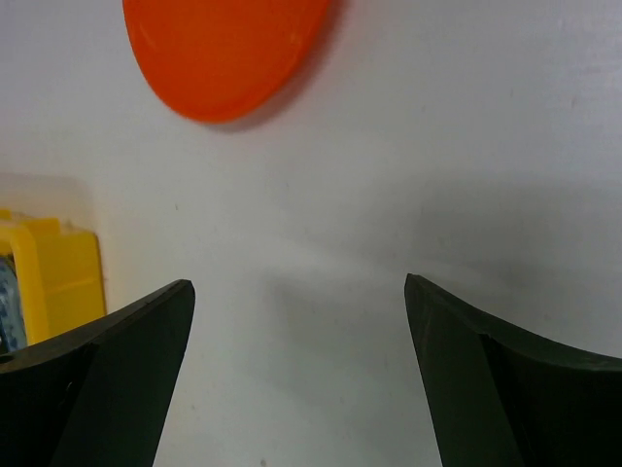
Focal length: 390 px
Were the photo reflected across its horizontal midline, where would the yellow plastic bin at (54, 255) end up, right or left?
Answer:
Left
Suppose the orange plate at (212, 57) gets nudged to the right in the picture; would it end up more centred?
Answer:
Yes
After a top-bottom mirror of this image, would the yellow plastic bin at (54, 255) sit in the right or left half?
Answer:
Left
